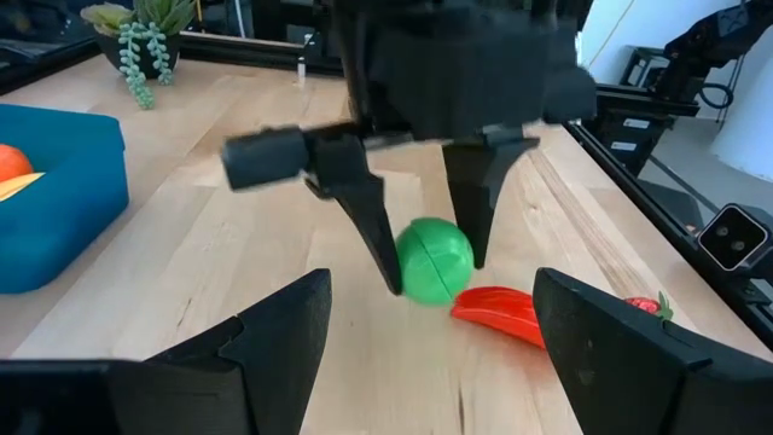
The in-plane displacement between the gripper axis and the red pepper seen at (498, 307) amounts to 2 in to the right and 3 in down.
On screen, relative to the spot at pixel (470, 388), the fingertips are higher.
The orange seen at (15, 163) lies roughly 13 in from the fingertips.
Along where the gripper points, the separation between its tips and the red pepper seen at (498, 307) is 5 in.
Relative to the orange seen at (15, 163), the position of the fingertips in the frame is lower.
